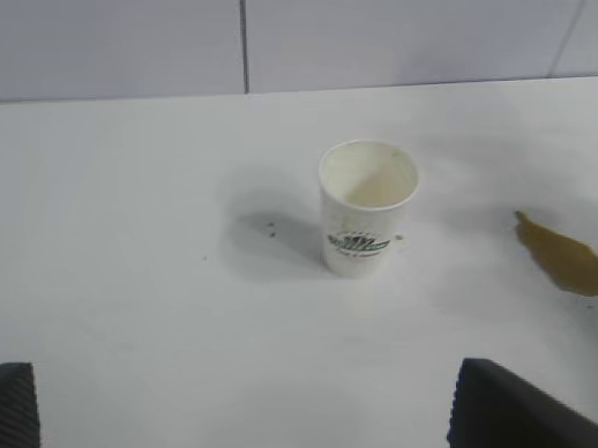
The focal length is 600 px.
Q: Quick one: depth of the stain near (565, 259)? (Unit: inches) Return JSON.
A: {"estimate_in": 23.4}
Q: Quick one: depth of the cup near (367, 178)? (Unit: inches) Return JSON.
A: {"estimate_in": 22.6}
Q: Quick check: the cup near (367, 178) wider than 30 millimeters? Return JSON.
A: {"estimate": true}
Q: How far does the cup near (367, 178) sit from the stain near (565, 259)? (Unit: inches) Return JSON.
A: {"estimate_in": 8.4}
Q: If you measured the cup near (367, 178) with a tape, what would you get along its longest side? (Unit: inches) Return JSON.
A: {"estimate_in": 4.9}
